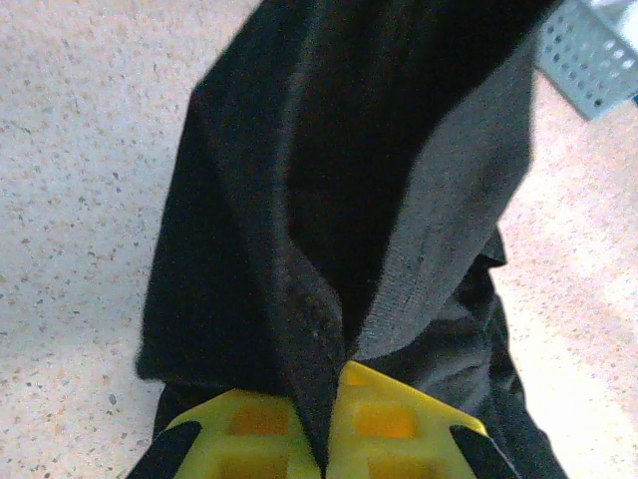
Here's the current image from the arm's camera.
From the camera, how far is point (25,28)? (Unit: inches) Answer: 11.0 inches
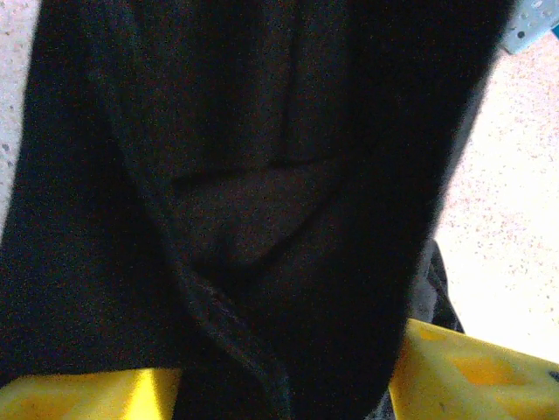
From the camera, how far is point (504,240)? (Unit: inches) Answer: 12.1 inches
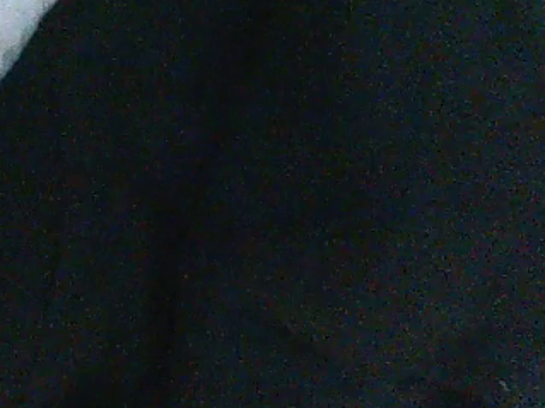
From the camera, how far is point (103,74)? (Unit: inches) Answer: 4.5 inches
